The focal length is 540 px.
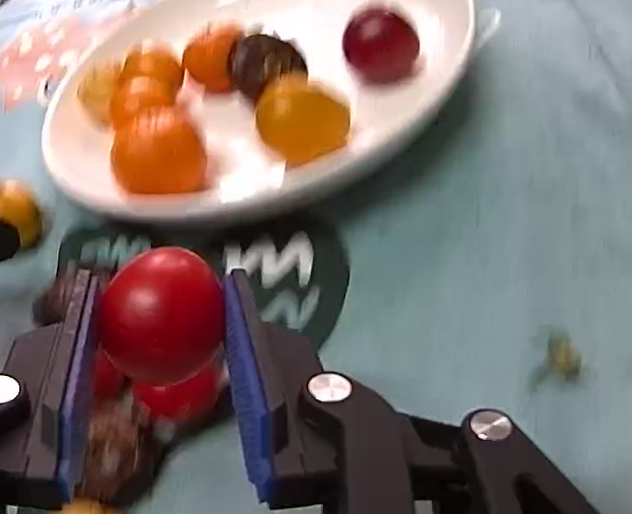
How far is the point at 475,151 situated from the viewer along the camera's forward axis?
0.765 feet

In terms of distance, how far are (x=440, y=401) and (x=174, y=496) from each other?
9.3cm

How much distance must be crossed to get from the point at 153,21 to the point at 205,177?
0.17 metres

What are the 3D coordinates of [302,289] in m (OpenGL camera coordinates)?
(-0.005, -0.013, -0.214)

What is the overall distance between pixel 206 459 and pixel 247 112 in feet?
0.60

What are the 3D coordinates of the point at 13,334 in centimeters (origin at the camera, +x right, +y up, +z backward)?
(-14.1, -4.3, -23.0)

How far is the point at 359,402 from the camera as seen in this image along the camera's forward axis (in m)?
0.09

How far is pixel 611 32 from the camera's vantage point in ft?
0.79

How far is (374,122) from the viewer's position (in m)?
0.25

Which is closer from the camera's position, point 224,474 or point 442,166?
point 224,474

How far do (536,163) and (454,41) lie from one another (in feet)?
0.25

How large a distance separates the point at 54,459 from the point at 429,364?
0.439ft

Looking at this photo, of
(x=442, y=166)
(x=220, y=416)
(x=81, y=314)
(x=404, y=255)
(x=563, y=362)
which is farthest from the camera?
(x=442, y=166)

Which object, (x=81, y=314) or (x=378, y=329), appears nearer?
(x=81, y=314)

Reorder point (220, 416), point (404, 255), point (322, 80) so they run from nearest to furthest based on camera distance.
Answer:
point (220, 416), point (404, 255), point (322, 80)

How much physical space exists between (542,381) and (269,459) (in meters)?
0.12

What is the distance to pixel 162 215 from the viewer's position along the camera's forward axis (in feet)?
0.68

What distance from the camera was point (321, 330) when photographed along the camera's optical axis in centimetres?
20.1

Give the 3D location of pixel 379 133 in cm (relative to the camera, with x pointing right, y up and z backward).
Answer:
(2.5, 4.5, -20.1)

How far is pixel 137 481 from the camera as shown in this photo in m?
0.17

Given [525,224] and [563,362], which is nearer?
[563,362]

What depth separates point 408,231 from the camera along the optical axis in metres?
0.22

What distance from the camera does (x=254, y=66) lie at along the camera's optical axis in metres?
0.26
